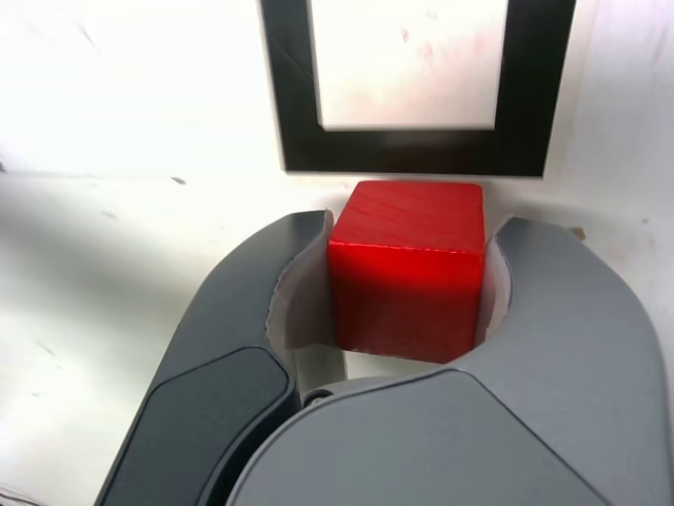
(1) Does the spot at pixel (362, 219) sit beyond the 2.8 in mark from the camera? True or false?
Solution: True
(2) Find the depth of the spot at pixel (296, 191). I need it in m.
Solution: It's about 0.174 m away.
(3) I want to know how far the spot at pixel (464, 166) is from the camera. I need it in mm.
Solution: Around 149 mm.
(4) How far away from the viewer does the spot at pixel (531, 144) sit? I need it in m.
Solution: The depth is 0.139 m.
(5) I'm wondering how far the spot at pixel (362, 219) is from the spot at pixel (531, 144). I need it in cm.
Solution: Around 6.8 cm.
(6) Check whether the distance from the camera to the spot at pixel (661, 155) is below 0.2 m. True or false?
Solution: True
